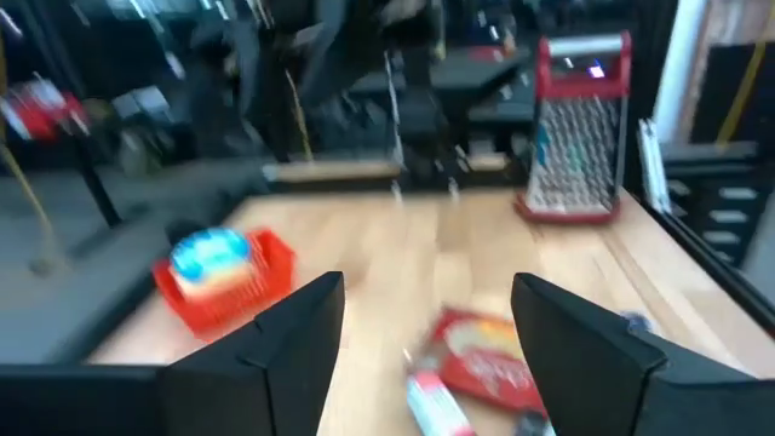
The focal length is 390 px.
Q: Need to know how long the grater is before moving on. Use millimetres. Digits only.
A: 257
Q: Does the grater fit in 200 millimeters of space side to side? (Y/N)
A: Y
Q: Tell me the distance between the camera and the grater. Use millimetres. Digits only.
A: 549
